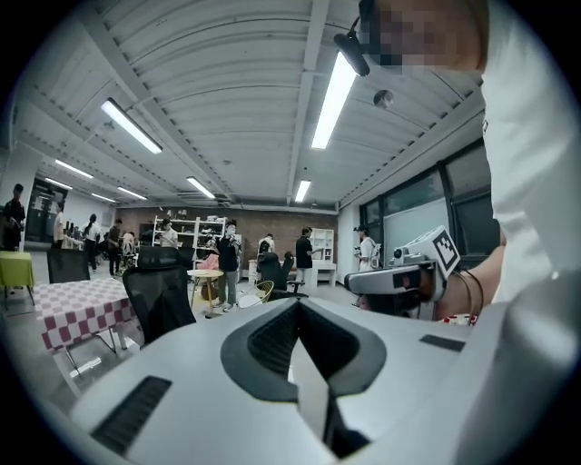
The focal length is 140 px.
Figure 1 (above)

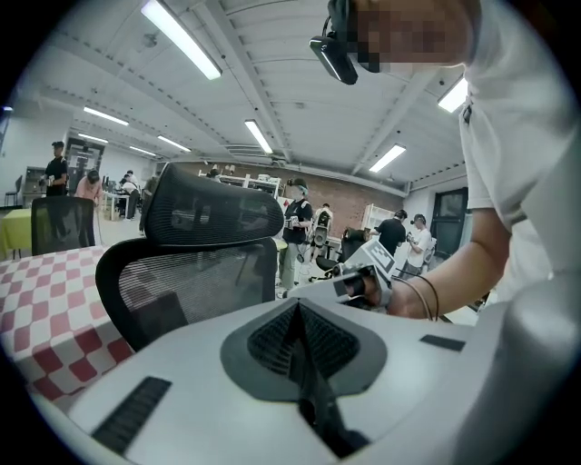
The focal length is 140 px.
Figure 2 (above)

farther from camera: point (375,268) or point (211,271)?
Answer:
Point (211,271)
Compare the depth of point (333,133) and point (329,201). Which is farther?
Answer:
Point (329,201)
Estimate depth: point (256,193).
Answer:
0.39 m
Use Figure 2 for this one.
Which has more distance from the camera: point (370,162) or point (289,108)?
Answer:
Point (370,162)
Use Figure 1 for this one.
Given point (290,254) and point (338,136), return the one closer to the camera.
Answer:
Point (338,136)
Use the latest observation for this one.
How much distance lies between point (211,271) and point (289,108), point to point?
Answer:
2.75 m
